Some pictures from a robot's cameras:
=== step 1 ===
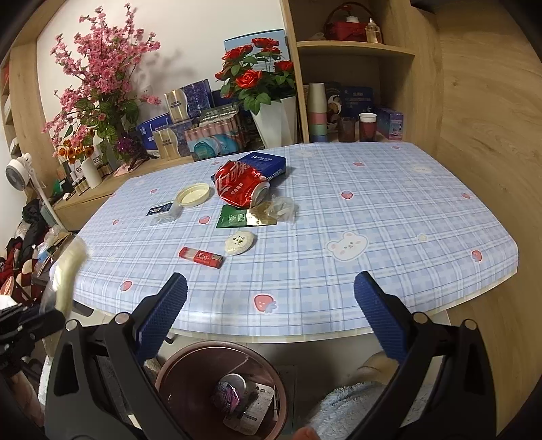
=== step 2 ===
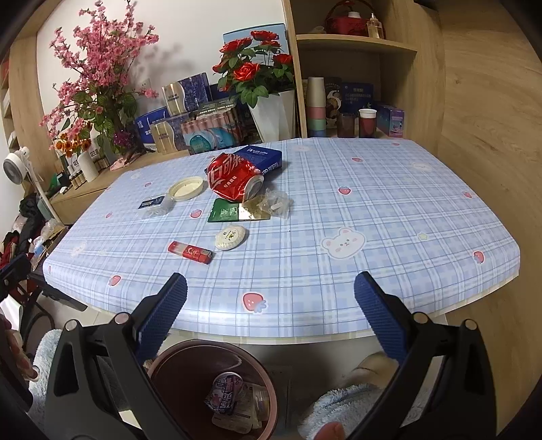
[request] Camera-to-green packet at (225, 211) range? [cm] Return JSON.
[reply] {"estimate_cm": 36.3}
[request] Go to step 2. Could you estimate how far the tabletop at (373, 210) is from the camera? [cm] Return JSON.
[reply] {"estimate_cm": 33.8}
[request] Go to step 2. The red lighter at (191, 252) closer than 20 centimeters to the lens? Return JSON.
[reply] {"estimate": false}
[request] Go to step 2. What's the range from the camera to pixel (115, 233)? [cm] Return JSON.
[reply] {"estimate_cm": 39.0}
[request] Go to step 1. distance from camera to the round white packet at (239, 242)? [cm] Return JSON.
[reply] {"estimate_cm": 32.9}
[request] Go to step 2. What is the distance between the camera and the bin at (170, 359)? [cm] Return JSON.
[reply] {"estimate_cm": 31.4}
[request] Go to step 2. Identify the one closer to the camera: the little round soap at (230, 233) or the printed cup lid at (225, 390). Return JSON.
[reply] {"estimate": "little round soap"}
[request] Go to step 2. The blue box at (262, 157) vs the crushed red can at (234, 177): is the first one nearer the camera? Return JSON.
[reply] {"estimate": false}
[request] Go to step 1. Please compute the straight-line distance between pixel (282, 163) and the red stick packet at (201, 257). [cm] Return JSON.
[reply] {"estimate_cm": 29.4}
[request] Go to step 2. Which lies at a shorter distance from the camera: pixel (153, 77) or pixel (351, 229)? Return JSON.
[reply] {"estimate": "pixel (351, 229)"}
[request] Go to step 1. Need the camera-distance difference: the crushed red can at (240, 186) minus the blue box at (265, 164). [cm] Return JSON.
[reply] {"estimate_cm": -7.6}
